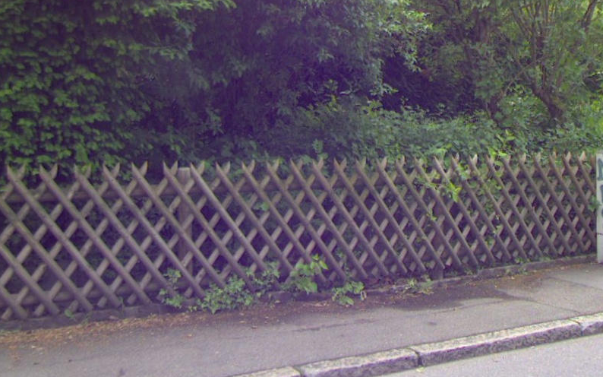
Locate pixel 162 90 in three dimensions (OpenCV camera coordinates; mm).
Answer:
(-1137, -774, 6101)

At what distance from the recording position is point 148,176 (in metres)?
6.28

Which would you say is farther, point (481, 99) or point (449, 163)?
point (481, 99)

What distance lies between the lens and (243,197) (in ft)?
19.2

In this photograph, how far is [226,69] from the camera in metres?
5.93

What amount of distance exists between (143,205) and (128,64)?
1.08 m

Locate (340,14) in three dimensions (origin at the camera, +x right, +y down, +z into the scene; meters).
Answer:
(0.32, -1.37, 6.01)

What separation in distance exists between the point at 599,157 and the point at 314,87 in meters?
3.01

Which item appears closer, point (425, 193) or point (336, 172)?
point (336, 172)

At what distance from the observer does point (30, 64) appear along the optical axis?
5.10 m

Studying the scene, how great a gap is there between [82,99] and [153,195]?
1043mm

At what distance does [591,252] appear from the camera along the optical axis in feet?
25.3

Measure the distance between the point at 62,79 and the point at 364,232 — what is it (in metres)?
2.87

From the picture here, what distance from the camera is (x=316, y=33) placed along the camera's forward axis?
6.10 metres

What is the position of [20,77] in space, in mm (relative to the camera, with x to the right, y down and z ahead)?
(-1902, -727, 5068)

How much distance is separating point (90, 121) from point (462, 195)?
3374 mm

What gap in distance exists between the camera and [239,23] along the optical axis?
6.45 meters

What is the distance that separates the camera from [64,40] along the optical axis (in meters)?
5.16

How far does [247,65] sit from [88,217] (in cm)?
184

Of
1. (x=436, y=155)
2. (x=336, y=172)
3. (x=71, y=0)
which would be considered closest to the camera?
(x=71, y=0)

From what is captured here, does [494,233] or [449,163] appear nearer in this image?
[449,163]

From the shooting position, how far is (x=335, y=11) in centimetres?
623

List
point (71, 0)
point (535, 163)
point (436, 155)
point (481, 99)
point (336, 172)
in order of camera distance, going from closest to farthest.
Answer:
1. point (71, 0)
2. point (336, 172)
3. point (436, 155)
4. point (481, 99)
5. point (535, 163)
